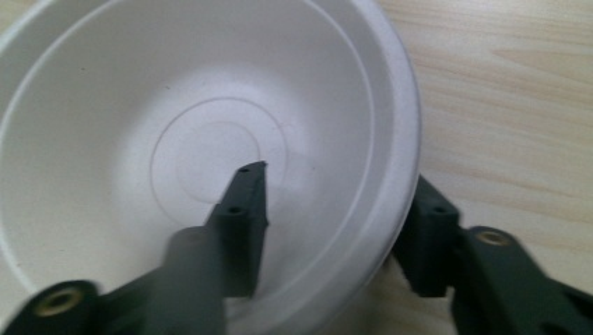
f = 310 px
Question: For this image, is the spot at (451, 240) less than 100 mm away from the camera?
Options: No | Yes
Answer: Yes

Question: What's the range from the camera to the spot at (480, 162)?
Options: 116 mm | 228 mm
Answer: 116 mm

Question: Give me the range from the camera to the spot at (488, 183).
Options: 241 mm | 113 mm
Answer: 113 mm

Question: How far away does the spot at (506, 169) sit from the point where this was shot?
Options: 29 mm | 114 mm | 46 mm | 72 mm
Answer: 114 mm

